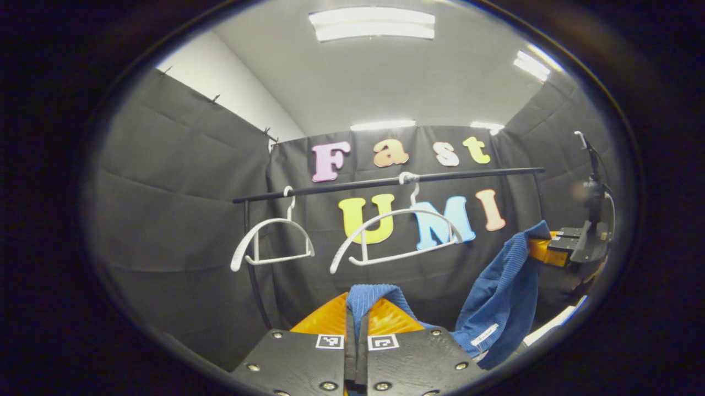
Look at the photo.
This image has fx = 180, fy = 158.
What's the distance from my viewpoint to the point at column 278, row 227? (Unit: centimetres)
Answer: Looks like 106.1 cm.
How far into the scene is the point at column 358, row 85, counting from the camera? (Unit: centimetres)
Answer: Somewhere near 198.4 cm.
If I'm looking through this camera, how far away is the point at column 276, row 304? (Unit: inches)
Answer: 34.2 in from the camera.
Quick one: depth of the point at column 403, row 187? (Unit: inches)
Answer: Around 40.2 in.
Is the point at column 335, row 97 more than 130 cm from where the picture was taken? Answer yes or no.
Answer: yes
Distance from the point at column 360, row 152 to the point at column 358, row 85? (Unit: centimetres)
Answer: Around 163.6 cm, point to point.
